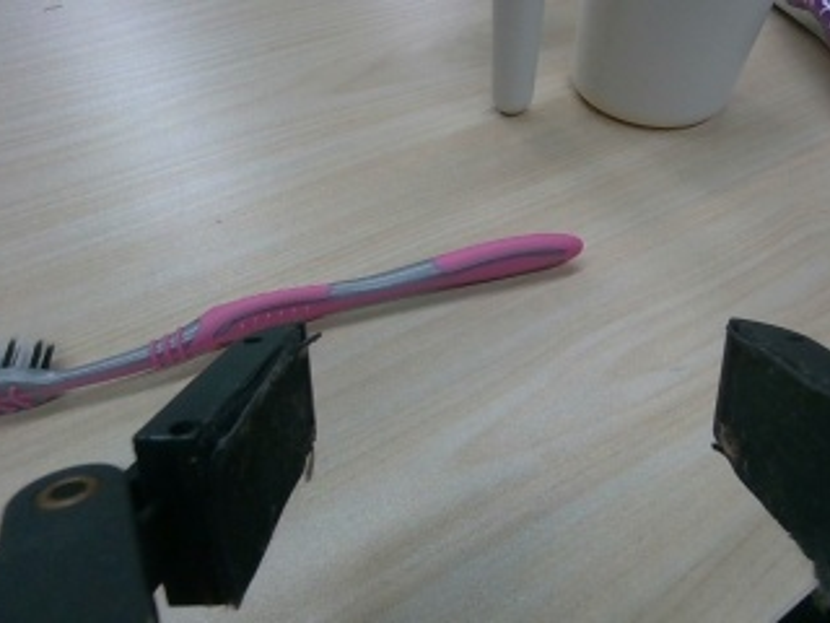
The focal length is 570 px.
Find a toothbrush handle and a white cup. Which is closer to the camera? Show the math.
Toothbrush handle: at (494, 260), depth: about 17.3 cm
White cup: at (660, 48), depth: about 21.0 cm
Compare the depths: 17.3 < 21.0
Answer: toothbrush handle
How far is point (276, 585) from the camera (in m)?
0.121
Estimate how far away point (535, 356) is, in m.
0.162
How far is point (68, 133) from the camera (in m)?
0.223
